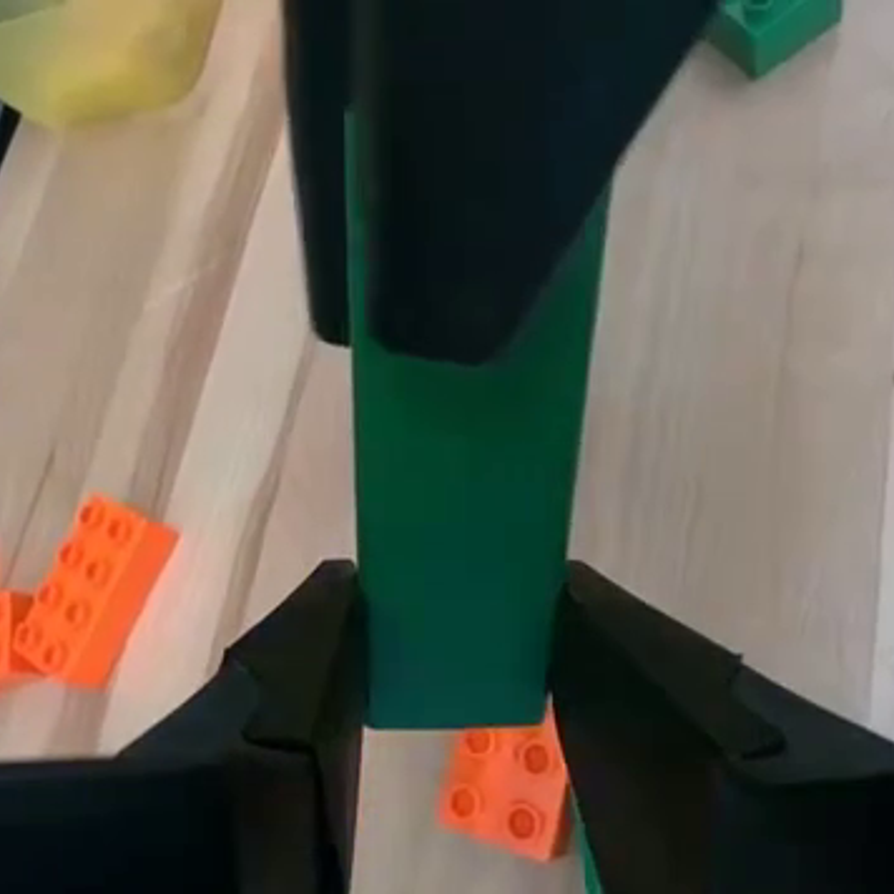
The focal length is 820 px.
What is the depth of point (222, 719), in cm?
6.4
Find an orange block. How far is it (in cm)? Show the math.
Pixel: (114, 553)
Edges: (54, 674), (134, 512)
Span in the image = √((134 - 54)² + (674 - 512)²) = 181 px
Real span ≈ 6.2 cm
Depth = focal length × real span / span in the image = 820 × 6.2 / 181 = 28.1 cm
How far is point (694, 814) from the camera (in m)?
0.069
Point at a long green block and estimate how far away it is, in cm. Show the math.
Pixel: (465, 428)
Edges: (356, 451), (574, 470)
Span in the image = √((574 - 356)² + (470 - 451)²) = 219 px
Real span ≈ 2.4 cm
Depth = focal length × real span / span in the image = 820 × 2.4 / 219 = 9.0 cm
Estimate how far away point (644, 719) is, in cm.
7.8
